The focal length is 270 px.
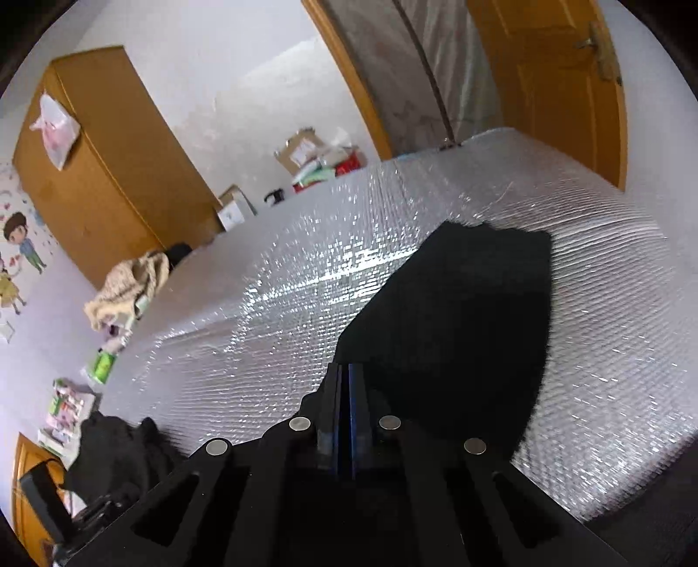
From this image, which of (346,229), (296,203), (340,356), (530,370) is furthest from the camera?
(296,203)

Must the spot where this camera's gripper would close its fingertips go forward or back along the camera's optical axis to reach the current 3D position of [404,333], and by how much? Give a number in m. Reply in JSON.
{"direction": "forward", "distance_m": 0.063}

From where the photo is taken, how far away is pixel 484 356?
0.508 feet

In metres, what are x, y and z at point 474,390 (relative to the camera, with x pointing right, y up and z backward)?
(0.077, -0.055, -0.144)

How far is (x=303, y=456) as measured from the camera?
0.067 meters

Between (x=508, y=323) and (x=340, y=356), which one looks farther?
(x=340, y=356)

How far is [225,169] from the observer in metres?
1.261

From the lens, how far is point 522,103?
82.4 cm

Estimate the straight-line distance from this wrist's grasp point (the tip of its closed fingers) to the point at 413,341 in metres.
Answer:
0.072

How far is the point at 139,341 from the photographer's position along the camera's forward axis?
0.417m

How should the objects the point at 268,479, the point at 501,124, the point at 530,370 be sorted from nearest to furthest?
the point at 268,479
the point at 530,370
the point at 501,124

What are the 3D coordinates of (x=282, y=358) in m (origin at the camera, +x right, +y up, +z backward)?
(-0.058, -0.052, -0.231)

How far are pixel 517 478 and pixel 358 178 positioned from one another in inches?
19.24

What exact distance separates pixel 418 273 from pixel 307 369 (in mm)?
124

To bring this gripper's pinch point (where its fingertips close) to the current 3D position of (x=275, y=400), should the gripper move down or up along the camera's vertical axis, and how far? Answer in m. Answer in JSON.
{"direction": "down", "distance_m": 0.045}

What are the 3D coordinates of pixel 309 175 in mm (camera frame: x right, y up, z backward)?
(-167, 546, -1085)

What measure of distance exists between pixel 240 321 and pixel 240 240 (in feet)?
0.837

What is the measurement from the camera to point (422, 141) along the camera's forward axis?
4.409 ft

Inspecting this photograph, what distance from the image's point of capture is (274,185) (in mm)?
1341

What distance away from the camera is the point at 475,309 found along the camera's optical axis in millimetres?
180

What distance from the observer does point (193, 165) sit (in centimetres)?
121.6

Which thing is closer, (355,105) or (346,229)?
(346,229)

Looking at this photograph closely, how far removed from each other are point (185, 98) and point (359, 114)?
938mm

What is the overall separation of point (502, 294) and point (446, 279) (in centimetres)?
4.9

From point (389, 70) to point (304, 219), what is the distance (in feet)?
4.293

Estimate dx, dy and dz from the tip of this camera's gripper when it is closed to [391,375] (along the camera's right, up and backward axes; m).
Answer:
(0.028, -0.014, -0.046)

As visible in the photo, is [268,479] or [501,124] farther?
[501,124]
